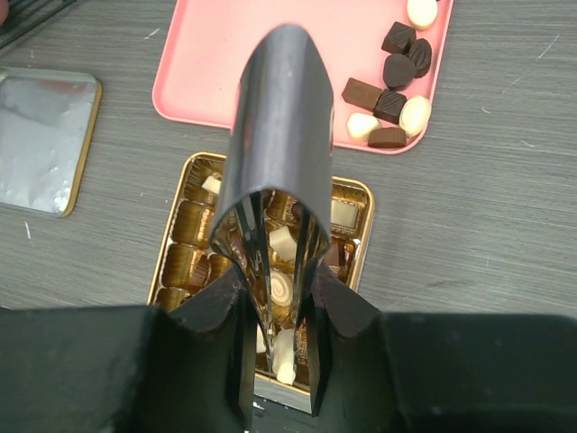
[request] width of the round dark chocolate at pixel (399, 71)?
A. 0.031 m
B. 0.016 m
[reply] A. 0.031 m
[request] Which is further into the scene, the pink tray or the round dark chocolate at pixel (399, 71)?
A. the round dark chocolate
B. the pink tray
[reply] B. the pink tray
